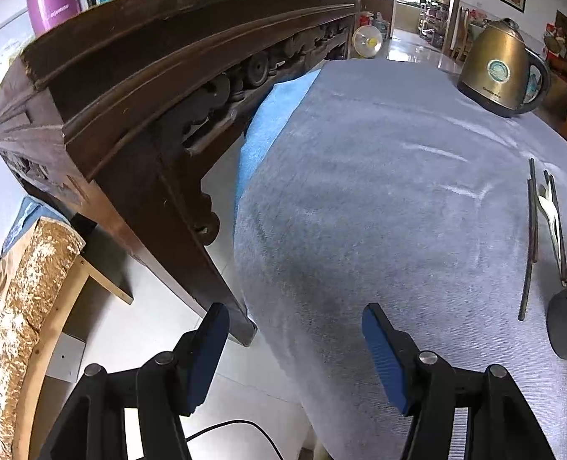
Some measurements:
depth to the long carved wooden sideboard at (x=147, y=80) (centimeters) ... 16
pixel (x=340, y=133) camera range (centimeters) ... 29
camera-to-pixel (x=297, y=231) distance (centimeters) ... 21
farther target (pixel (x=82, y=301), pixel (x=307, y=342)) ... pixel (x=82, y=301)
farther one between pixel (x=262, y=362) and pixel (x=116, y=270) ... pixel (x=116, y=270)
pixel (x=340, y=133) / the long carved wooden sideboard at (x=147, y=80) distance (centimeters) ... 22
